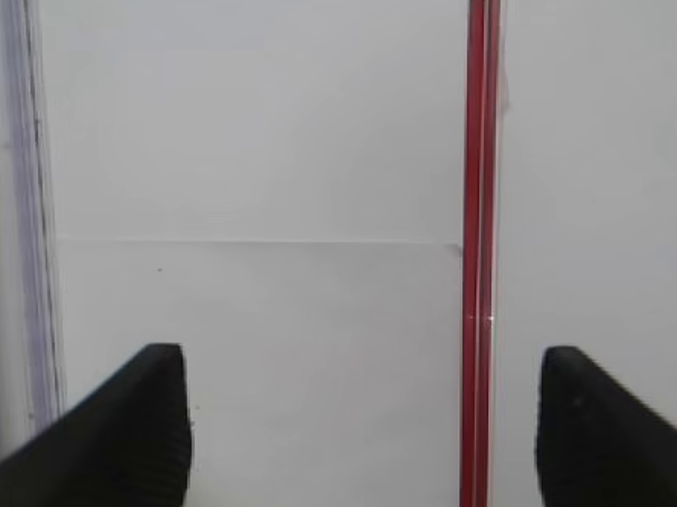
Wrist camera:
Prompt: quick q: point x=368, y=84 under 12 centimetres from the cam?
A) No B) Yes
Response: A)

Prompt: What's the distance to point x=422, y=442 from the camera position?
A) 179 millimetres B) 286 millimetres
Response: B)

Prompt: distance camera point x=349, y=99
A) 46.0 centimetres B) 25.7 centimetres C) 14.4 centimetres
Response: B)

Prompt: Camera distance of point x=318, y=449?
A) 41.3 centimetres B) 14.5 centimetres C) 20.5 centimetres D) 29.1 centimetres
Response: D)

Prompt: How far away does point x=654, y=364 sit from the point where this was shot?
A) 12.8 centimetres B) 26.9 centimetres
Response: B)

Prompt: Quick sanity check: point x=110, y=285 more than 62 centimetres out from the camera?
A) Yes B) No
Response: B)

